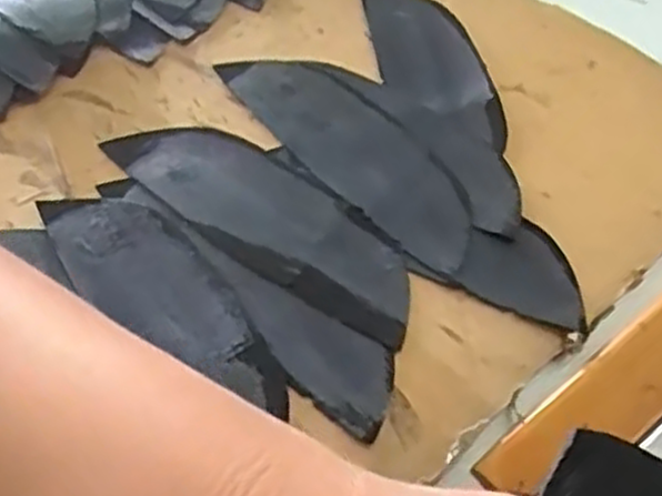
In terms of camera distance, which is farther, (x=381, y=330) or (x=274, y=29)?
(x=274, y=29)

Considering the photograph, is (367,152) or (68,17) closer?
(367,152)

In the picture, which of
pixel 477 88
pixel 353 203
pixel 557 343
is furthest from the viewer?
pixel 477 88

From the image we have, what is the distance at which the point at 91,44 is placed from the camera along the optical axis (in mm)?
394

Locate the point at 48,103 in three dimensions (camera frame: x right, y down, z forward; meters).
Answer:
(-0.127, -0.065, 0.376)

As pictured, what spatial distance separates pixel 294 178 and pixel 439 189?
0.200ft

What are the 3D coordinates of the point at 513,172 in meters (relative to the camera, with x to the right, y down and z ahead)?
(0.078, -0.032, 0.352)

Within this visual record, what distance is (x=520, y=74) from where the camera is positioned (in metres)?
0.393

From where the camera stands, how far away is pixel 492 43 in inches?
15.97

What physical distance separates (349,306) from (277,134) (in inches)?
3.83

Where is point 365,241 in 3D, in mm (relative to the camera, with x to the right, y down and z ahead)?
(14, -3, 331)

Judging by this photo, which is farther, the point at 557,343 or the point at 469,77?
the point at 469,77

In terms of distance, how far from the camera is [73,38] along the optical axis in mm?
391

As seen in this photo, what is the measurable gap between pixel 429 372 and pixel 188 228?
113 mm

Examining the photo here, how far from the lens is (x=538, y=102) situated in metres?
0.383

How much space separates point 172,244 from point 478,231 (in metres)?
0.122

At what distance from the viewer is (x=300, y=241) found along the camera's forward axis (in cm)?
32.9

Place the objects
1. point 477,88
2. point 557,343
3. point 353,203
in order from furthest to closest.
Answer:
point 477,88 > point 353,203 > point 557,343

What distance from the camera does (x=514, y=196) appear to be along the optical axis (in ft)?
1.127

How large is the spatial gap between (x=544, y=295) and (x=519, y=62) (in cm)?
13.7

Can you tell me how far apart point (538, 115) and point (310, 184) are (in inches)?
4.41

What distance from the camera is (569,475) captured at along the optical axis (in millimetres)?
204

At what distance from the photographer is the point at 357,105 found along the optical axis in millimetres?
379
